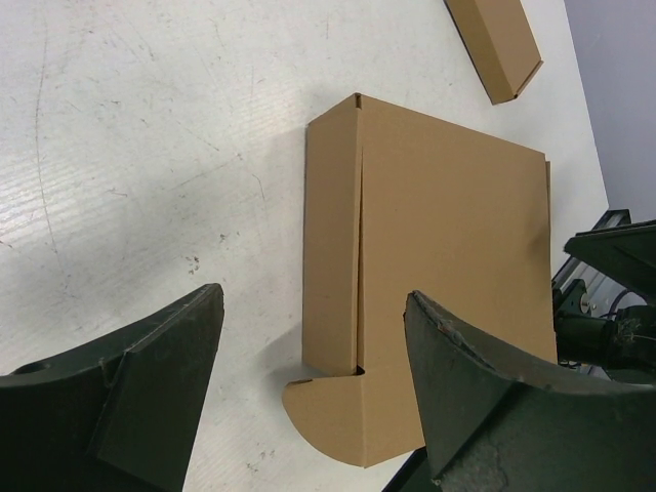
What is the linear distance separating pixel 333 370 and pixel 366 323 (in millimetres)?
43

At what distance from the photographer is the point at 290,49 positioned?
0.303 m

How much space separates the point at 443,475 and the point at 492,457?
0.112ft

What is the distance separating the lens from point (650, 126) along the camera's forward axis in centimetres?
60.6

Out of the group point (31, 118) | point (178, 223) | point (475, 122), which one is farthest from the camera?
point (475, 122)

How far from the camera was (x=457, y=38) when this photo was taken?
42.1cm

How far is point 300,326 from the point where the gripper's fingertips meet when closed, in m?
0.166

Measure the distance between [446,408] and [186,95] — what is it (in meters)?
0.243

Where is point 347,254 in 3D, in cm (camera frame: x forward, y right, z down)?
(26.5, 1.4, 0.3)

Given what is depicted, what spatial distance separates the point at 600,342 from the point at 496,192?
280mm

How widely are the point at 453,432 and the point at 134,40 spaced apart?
0.266 m

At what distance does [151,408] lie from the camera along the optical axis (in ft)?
0.302

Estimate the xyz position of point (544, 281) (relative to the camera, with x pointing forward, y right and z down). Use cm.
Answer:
(39.4, 21.6, 3.0)

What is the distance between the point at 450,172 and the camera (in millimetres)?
314

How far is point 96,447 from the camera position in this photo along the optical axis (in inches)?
2.78

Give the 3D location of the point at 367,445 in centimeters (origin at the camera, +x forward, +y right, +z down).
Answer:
(25.5, 2.6, 12.4)

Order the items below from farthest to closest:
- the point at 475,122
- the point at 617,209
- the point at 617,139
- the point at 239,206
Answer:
the point at 617,209 → the point at 617,139 → the point at 475,122 → the point at 239,206

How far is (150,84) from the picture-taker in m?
0.245

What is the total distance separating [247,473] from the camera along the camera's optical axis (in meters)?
0.285

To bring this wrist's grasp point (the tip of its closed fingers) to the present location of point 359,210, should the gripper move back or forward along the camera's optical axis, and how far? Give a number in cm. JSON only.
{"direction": "forward", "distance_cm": 11.3}

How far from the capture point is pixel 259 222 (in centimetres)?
28.9

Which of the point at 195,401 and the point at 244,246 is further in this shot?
the point at 244,246

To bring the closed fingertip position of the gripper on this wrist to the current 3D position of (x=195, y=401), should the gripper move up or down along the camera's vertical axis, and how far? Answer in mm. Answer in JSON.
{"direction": "down", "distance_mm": 28}

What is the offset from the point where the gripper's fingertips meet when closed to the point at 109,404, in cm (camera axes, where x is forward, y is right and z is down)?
(-7.5, -3.5, 1.2)

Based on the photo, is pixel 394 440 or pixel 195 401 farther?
pixel 394 440

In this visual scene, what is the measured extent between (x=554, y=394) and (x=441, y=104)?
400mm

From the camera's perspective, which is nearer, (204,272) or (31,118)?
(31,118)
